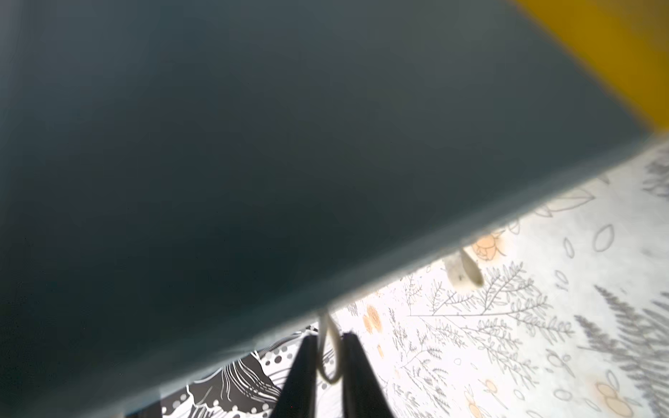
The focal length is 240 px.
the point at (566,201) depth (m) = 0.111
the point at (436,340) to the point at (566,201) dist (m) = 0.166
the point at (423,362) depth value (m) = 0.257
the point at (436,340) depth (from camera) (m) = 0.227
the point at (372,362) camera range (m) = 0.409
the point at (458,325) camera range (m) = 0.195
spatial distance the point at (372,362) to the point at (459,398) (m) = 0.215
the point at (459,398) camera distance (m) = 0.218
